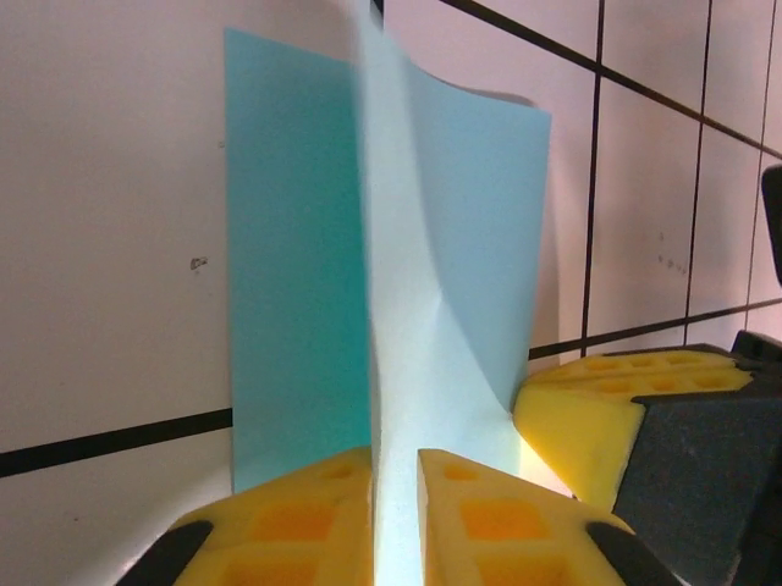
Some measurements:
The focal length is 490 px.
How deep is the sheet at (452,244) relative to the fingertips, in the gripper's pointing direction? 2.2 in
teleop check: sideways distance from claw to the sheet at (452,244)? 0.6 in to the right
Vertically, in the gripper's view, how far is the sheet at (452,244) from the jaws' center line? 1.0 in up
